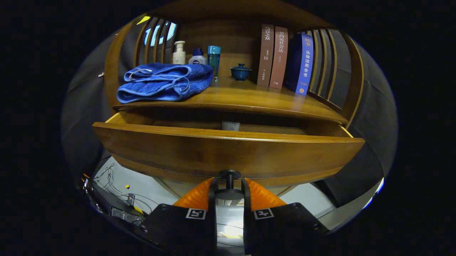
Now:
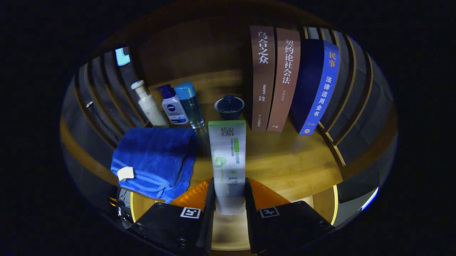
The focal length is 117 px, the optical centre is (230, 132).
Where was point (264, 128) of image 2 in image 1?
[267, 83]
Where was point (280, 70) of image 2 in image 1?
[276, 45]
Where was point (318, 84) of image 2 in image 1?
[301, 54]
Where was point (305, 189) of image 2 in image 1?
[312, 112]
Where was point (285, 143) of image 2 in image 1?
[284, 93]
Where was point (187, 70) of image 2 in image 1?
hidden
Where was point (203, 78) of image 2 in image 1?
[222, 56]
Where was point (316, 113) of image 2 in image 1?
[305, 75]
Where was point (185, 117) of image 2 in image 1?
hidden
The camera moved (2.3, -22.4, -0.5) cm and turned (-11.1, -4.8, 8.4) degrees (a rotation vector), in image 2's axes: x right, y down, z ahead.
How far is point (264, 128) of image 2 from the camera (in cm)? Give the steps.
Match in image 1: (267, 83)
Lens distortion: too large to triangulate
Estimated depth ≈ 25.5 cm
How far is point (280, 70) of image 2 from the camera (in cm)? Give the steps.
Match in image 1: (276, 45)
Lens distortion: too large to triangulate
Estimated depth ≈ 14.4 cm
